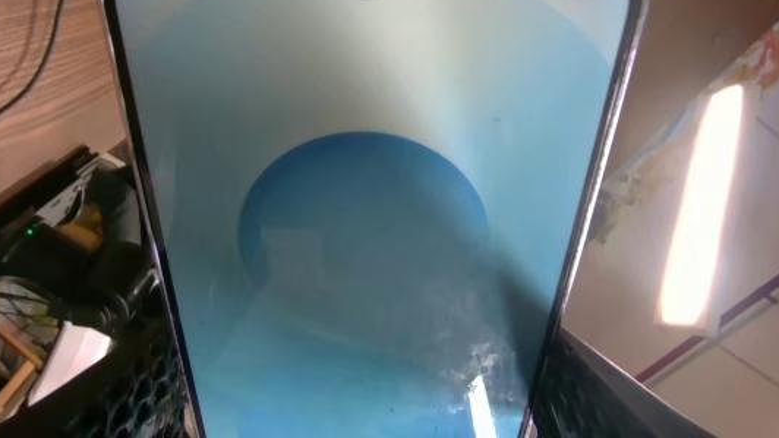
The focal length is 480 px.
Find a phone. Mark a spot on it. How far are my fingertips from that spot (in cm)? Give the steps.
Where the fingertips would meet: at (356, 343), depth ≈ 9.5 cm
Phone: at (371, 73), depth ≈ 6.6 cm
Ahead = object depth − fingertip depth = 6.6 − 9.5 = -2.9 cm
Right of the fingertips ≈ 0.2 cm
Down from the fingertips ≈ -4.8 cm
Total distance = √(ahead² + right² + down²) = √((-2.9)² + 0.2² + (-4.8)²) = 5.6 cm
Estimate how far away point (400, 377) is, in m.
0.088
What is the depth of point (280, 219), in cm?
7.5
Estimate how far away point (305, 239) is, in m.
0.076
